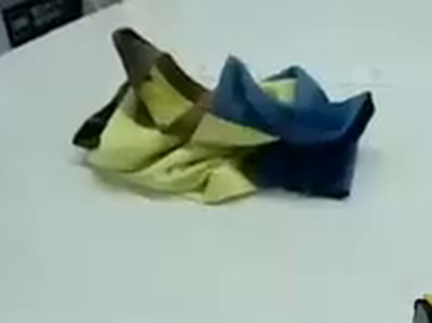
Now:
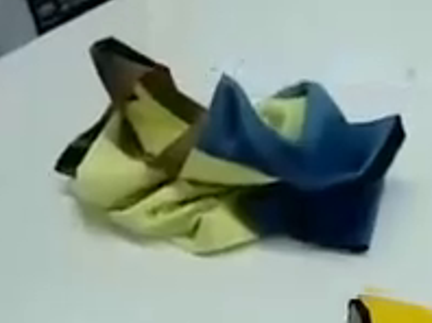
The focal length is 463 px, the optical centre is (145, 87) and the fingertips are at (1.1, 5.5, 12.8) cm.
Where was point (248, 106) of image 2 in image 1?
[251, 80]
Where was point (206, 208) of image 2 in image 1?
[214, 165]
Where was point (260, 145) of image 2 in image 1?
[263, 109]
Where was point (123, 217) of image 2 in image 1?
[138, 176]
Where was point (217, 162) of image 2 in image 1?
[226, 124]
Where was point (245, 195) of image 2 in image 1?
[246, 155]
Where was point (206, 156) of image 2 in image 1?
[217, 119]
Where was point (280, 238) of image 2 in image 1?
[275, 190]
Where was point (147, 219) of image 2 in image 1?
[162, 176]
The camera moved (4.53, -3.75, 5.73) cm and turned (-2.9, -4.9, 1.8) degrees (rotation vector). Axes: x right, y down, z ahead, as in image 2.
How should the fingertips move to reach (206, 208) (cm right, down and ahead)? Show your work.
Match in image 1: (214, 165)
Lens distortion: small
Without the rotation = (214, 165) rotated by (2.9, 4.9, -1.8) degrees = (257, 139)
Shift in y = 139 - 208 = -69 px
Pixels from centre = 139 - 87 = 52 px
Depth = (focal length * move down - pixels from centre * move ahead) / shift = (463 * (-3.75) - 52 * 5.73) / (-69) = (-1736.25 - 297.96) / (-69) = -2034.21 / (-69) = 29.5 cm
Right of the camera: about 4.0 cm
Down from the camera: about 7.9 cm
Offset = (right, down, depth) - fingertips = (4.0, 7.9, 29.5) - (1.1, 5.5, 12.8) = (2.9, 2.4, 16.7) cm
Between the fingers? no
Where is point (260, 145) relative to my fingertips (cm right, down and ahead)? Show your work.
Match in image 1: (263, 109)
Lens distortion: small
Without the rotation = (263, 109) rotated by (2.9, 4.9, -1.8) degrees = (306, 81)
Shift in y = 81 - 145 = -64 px
Pixels from centre = 81 - 87 = -6 px
Depth = (focal length * move down - pixels from centre * move ahead) / shift = (463 * (-3.75) - (-6) * 5.73) / (-64) = (-1736.25 - (-34.38)) / (-64) = -1701.87 / (-64) = 26.6 cm
Right of the camera: about 6.8 cm
Down from the camera: about 3.4 cm
Offset = (right, down, depth) - fingertips = (6.8, 3.4, 26.6) - (1.1, 5.5, 12.8) = (5.7, -2.1, 13.8) cm
Between the fingers? no
